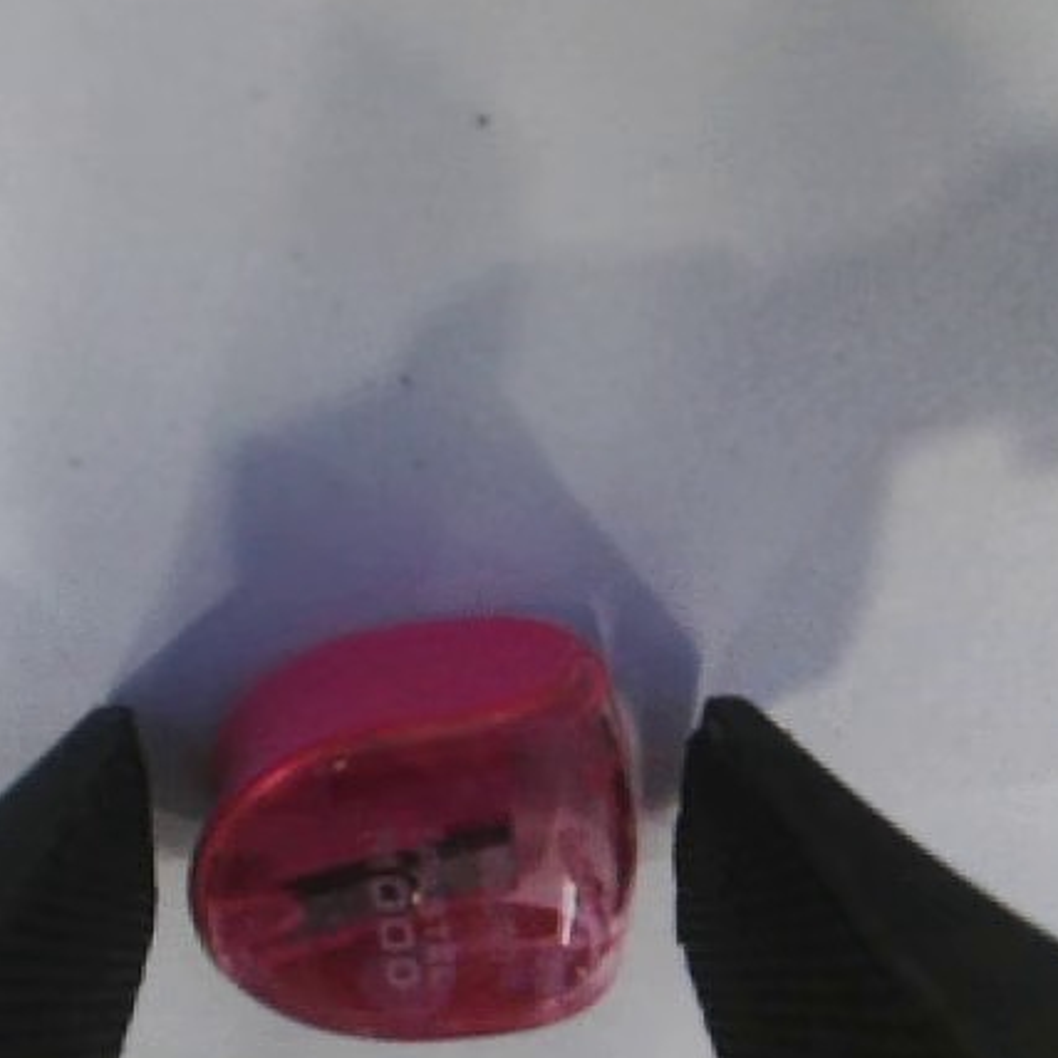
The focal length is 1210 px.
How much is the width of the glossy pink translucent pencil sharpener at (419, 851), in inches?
1.6
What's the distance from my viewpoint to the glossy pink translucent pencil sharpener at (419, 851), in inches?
4.3
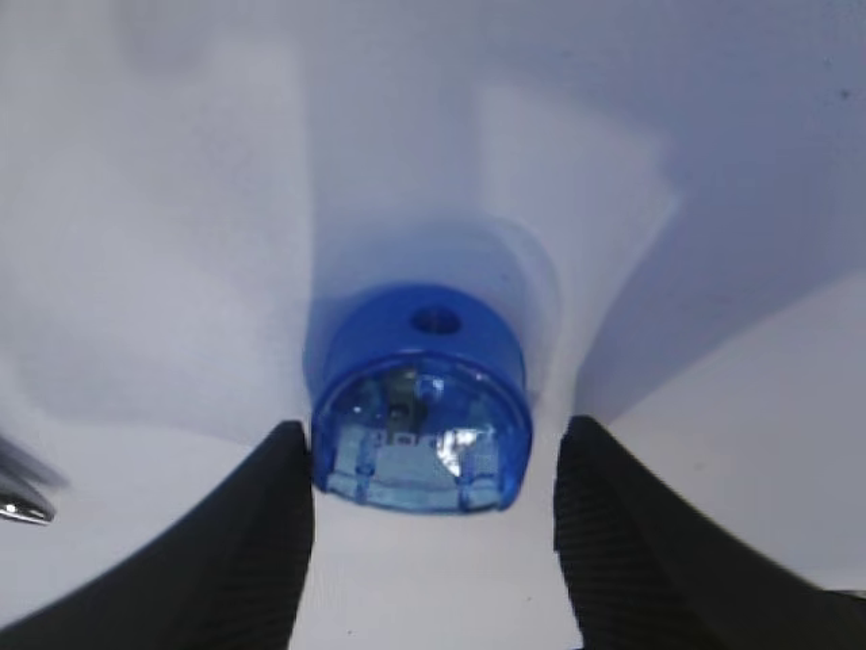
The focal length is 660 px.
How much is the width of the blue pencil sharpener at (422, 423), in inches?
1.3
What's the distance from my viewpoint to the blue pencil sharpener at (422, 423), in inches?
4.1
